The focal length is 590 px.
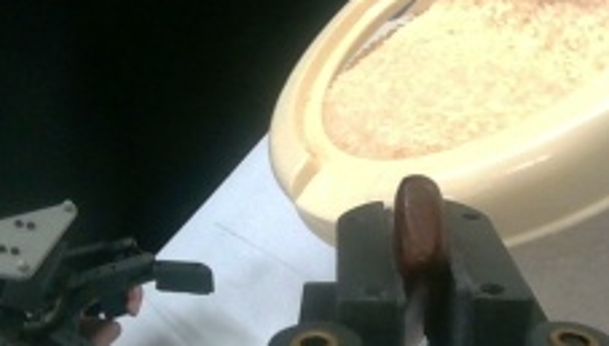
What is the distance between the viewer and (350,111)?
240mm

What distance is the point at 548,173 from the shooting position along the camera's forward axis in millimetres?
147

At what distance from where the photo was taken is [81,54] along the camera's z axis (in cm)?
115.4

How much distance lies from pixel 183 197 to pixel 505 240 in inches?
46.59

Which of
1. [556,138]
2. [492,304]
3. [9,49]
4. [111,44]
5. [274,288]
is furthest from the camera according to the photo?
[111,44]

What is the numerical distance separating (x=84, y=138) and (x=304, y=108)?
3.337 feet

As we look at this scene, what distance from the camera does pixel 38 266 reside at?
0.354 metres

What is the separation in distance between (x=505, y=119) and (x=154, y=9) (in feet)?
3.686

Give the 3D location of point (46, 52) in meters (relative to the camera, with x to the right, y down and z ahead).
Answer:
(-0.464, -0.217, 1.121)

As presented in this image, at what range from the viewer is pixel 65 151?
117.0 cm

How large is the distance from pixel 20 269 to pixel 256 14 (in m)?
1.057

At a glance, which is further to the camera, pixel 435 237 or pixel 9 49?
pixel 9 49

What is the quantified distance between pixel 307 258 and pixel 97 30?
2.880ft

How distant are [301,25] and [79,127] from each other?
0.535 metres

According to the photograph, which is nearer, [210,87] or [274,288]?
[274,288]

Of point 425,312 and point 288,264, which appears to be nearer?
point 425,312

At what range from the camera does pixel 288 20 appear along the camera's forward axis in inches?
53.31

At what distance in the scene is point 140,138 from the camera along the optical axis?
1237mm

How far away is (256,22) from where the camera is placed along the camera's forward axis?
4.335ft

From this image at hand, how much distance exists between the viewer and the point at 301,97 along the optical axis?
0.263m

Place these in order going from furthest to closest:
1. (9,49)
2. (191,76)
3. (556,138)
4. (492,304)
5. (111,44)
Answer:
1. (191,76)
2. (111,44)
3. (9,49)
4. (556,138)
5. (492,304)

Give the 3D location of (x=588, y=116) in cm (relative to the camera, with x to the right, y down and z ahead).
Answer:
(7.3, -1.4, 14.5)

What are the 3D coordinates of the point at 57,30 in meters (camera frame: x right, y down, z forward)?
(-0.446, -0.256, 1.125)
